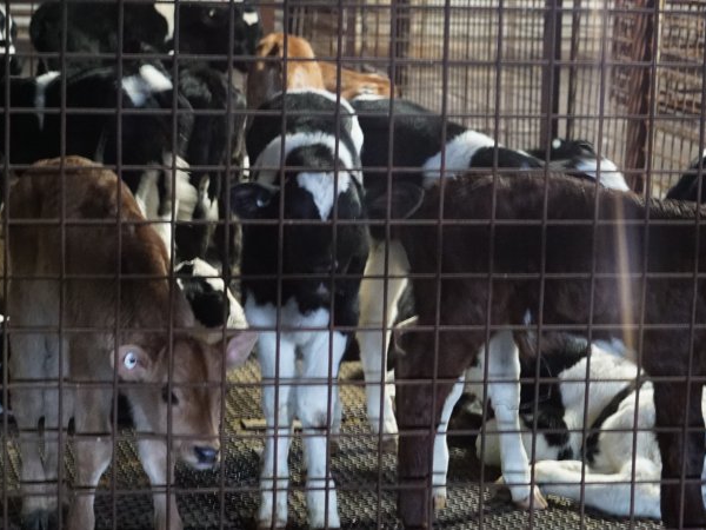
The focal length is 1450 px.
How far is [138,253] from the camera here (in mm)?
5169

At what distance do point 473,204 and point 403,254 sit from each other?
1.18 meters

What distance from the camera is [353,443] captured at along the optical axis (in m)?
6.78

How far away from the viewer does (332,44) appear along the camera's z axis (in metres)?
12.7

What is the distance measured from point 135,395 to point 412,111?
2.33 metres

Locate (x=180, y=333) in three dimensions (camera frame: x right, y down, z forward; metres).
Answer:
(-0.58, 0.23, 4.87)

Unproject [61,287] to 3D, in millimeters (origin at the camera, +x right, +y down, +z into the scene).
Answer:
(-830, 65, 4110)

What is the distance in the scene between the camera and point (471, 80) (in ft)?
42.6

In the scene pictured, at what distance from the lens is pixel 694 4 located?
675 cm

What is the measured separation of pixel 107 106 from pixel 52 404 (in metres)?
2.41

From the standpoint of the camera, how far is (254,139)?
21.4 feet

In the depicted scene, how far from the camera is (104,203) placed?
17.8 feet

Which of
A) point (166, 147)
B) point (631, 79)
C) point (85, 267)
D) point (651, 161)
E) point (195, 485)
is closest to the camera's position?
point (651, 161)

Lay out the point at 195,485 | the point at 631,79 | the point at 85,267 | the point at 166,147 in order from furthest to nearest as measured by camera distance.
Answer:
the point at 631,79, the point at 166,147, the point at 195,485, the point at 85,267

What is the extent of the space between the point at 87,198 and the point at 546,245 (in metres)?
1.72

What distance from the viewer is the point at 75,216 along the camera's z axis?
5.43 metres

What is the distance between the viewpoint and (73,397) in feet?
18.0

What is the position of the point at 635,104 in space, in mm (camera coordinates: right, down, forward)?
(1713, -972, 8766)

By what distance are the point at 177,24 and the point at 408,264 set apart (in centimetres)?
224

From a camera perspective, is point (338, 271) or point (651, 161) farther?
point (338, 271)

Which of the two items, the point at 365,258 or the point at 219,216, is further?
the point at 219,216

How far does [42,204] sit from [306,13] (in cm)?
758
